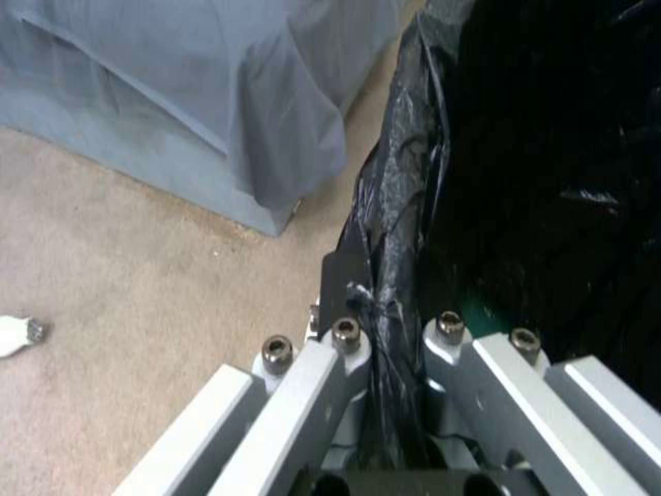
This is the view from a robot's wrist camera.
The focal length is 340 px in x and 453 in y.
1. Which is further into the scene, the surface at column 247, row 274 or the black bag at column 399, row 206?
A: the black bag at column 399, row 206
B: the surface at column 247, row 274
B
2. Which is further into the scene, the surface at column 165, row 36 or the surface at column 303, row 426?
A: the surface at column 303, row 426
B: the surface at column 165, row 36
B
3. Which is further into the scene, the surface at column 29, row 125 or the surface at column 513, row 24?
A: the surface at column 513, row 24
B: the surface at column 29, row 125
B
